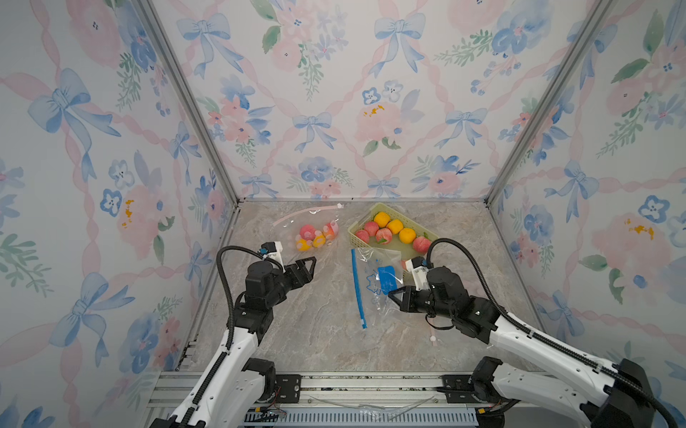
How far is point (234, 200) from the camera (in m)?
1.233
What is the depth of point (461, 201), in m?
1.245
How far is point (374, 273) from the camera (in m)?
0.769
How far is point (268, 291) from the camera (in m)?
0.622
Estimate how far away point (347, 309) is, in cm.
90.6
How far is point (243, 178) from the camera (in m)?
1.173
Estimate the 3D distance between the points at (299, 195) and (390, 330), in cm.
71.3
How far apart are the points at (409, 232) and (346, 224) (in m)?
0.265
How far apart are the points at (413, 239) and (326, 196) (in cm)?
45.7
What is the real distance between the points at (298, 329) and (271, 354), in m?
0.106
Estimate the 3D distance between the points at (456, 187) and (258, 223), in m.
0.893
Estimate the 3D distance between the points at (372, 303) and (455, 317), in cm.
23.9
